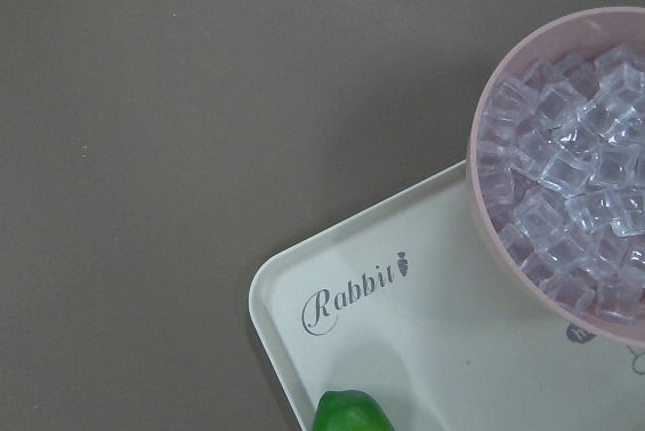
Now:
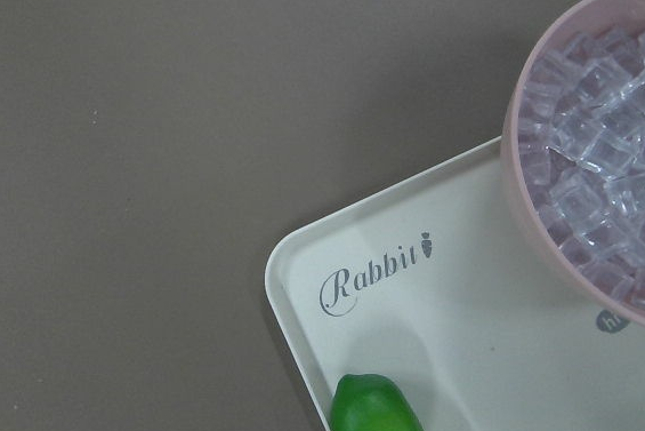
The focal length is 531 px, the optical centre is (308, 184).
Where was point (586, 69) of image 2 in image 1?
[543, 94]
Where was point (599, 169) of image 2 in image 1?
[559, 188]
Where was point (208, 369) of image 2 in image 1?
[196, 390]
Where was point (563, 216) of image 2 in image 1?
[525, 234]
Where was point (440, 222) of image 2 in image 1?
[414, 242]
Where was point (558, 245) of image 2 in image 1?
[521, 262]
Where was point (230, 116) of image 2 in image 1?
[212, 146]
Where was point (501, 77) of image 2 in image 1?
[470, 101]
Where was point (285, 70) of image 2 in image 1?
[265, 100]
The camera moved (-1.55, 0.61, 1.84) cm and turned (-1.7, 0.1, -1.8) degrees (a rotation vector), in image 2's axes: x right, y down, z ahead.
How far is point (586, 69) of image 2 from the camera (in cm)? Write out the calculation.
Same point in image 1: (543, 94)
Lens distortion: small
Without the rotation = (543, 94) rotated by (1.7, -0.1, 1.8) degrees = (546, 85)
Parallax in x = 546 − 586 = -40 px
Pixels from centre = 546 − 308 = 238 px
Depth = (focal length × move right − pixels from centre × move ahead) / parallax = (531 × (-1.55) − 238 × 1.84) / (-40) = (-823.05 − 437.92) / (-40) = -1260.97 / (-40) = 31.5 cm
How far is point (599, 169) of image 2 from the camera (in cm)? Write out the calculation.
Same point in image 1: (559, 188)
Lens distortion: small
Without the rotation = (559, 188) rotated by (1.7, -0.1, 1.8) degrees = (558, 180)
Parallax in x = 558 − 599 = -41 px
Pixels from centre = 558 − 308 = 250 px
Depth = (focal length × move right − pixels from centre × move ahead) / parallax = (531 × (-1.55) − 250 × 1.84) / (-41) = (-823.05 − 460) / (-41) = -1283.05 / (-41) = 31.3 cm
